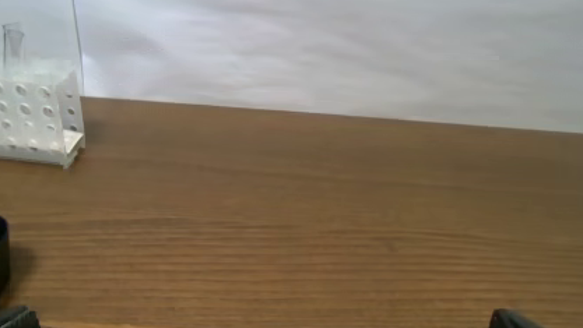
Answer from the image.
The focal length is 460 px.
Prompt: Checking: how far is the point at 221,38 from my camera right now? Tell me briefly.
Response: The point at 221,38 sits 584 mm from the camera.

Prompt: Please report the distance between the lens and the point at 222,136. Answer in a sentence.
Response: The point at 222,136 appears at a camera distance of 557 mm.

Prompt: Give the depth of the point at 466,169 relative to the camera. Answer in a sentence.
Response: The camera is separated from the point at 466,169 by 555 mm.

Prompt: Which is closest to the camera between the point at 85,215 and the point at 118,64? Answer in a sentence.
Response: Of the point at 85,215 and the point at 118,64, the shallower in depth is the point at 85,215.

